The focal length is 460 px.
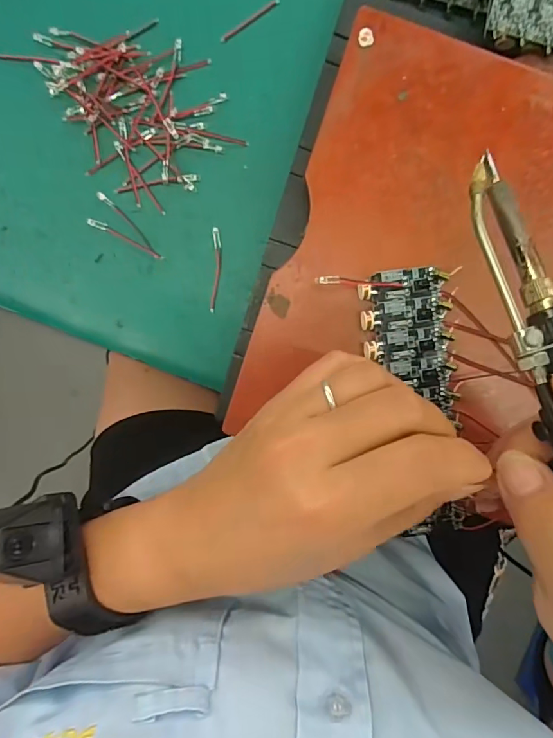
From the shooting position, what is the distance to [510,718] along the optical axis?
202 mm

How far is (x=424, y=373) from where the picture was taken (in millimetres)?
242

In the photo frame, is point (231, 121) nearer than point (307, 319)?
No

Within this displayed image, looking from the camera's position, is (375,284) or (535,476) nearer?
(535,476)

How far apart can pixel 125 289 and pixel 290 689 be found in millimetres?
225

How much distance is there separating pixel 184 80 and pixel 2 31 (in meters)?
0.107

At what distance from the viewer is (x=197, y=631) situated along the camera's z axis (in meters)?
0.212

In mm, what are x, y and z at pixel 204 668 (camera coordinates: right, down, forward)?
(-30, 127, 193)

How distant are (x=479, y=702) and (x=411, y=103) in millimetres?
290

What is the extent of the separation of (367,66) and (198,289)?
148 mm

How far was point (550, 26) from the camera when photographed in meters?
0.235

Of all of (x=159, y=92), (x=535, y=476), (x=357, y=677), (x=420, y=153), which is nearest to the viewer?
(x=535, y=476)

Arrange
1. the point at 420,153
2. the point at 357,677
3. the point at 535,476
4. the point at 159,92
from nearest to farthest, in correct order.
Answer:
1. the point at 535,476
2. the point at 357,677
3. the point at 420,153
4. the point at 159,92

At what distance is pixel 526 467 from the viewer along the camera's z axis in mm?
171

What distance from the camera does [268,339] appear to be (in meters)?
0.244

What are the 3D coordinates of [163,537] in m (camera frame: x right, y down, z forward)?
(-0.050, 0.074, 0.202)

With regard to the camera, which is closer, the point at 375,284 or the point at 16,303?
the point at 375,284

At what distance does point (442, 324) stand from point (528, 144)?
10.3cm

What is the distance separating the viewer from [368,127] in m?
0.237

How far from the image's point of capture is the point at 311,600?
9.12 inches

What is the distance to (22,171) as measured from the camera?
27.5cm

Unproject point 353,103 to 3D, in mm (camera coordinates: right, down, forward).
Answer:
(39, -136, 236)

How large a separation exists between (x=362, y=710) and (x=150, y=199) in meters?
0.282
